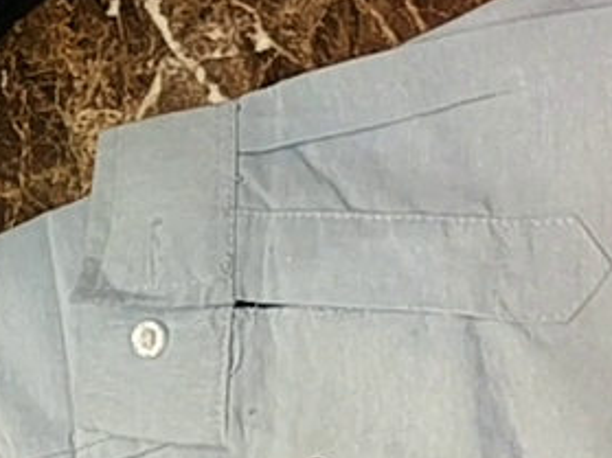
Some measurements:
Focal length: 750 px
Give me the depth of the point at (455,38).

approx. 21.4 cm

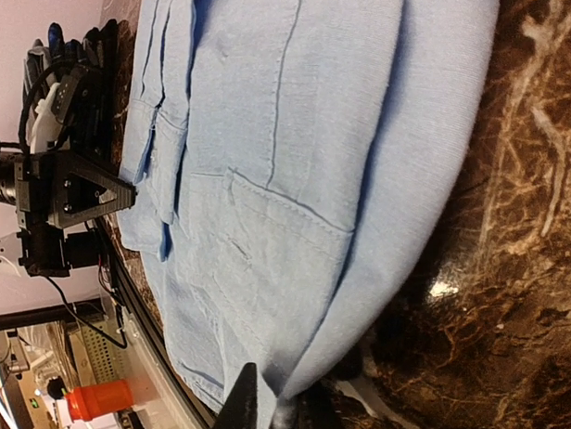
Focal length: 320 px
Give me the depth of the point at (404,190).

approx. 6.9 cm

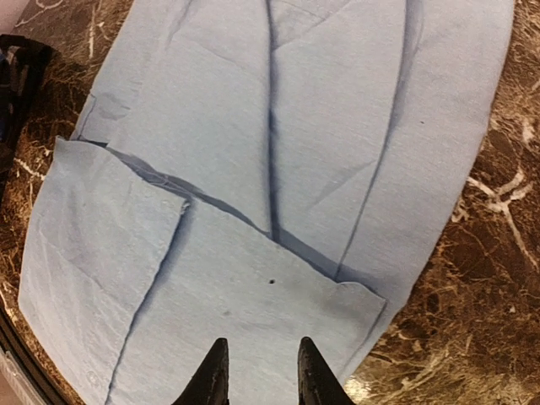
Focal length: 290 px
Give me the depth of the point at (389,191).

approx. 13.7 cm

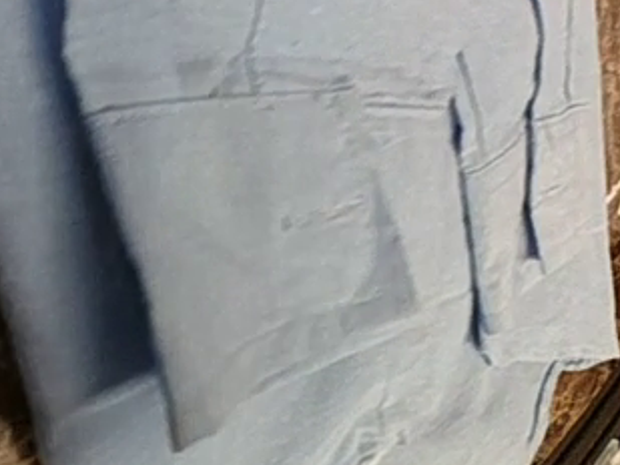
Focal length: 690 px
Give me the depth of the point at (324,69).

approx. 14.6 cm

